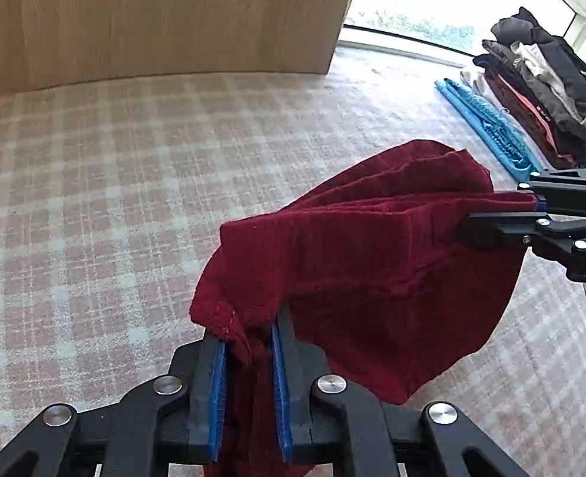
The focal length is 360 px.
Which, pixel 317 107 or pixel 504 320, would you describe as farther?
pixel 317 107

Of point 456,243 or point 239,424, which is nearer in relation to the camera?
point 239,424

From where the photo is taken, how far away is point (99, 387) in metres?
0.177

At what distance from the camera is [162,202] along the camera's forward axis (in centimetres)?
26.3

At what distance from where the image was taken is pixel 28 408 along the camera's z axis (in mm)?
152

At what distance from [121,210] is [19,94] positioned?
0.211 meters

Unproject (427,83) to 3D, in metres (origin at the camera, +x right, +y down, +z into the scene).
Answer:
(0.234, -0.256, 0.544)

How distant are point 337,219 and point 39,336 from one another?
0.632 feet

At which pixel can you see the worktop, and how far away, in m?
(50,203), 0.231 m

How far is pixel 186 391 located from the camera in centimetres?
7.4

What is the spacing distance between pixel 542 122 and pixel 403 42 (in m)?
0.307

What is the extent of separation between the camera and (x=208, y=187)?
284mm

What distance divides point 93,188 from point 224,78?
0.212 m

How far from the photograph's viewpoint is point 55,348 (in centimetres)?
17.9

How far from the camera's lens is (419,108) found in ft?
1.561

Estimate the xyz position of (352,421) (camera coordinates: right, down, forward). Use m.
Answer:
(0.013, 0.037, 0.067)

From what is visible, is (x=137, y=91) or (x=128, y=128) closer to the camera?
(x=128, y=128)

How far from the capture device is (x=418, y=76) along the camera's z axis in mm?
551

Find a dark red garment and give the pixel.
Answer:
[374,267]
